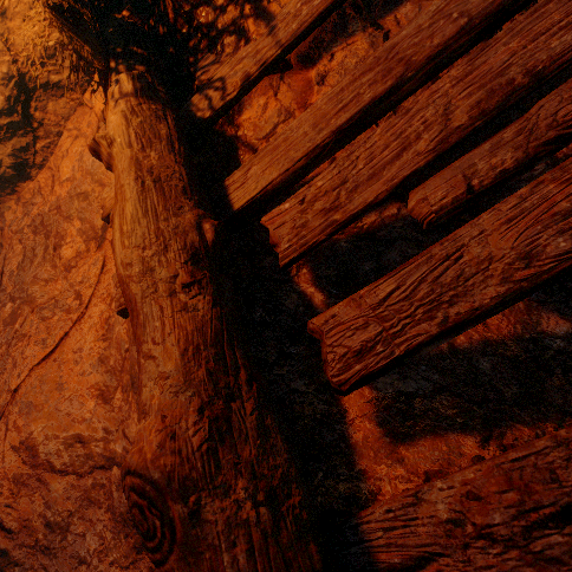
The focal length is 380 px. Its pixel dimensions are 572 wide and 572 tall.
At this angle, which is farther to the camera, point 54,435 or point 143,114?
point 54,435

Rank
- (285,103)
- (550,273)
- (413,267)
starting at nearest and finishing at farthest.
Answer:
(550,273), (413,267), (285,103)

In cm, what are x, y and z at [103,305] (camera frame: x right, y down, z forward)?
(-121, 13, 242)

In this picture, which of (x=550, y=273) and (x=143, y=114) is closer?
(x=550, y=273)

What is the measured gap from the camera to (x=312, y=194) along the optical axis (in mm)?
1376

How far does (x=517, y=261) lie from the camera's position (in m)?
0.96

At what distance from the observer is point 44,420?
2148 mm

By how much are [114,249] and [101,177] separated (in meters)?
1.96

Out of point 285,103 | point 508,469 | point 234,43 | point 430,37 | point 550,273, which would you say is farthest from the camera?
point 234,43

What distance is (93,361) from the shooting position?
2.21 m

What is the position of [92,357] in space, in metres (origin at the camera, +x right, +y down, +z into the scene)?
(-1.19, 0.44, 2.23)

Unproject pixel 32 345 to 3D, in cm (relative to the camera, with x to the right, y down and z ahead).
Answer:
(-180, 42, 255)

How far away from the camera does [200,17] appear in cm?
213

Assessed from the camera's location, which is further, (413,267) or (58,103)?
(58,103)

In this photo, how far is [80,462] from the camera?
2010 mm

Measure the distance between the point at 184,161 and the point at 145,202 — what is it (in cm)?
34

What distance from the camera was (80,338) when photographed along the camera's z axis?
239 cm

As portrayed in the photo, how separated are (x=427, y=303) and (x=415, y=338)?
0.10 m

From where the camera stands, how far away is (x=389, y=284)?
43.4 inches

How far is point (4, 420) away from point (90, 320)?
82cm

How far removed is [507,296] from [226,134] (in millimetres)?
1543

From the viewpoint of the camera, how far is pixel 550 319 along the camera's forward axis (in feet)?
3.85

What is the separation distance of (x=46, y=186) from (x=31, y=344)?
1559 mm
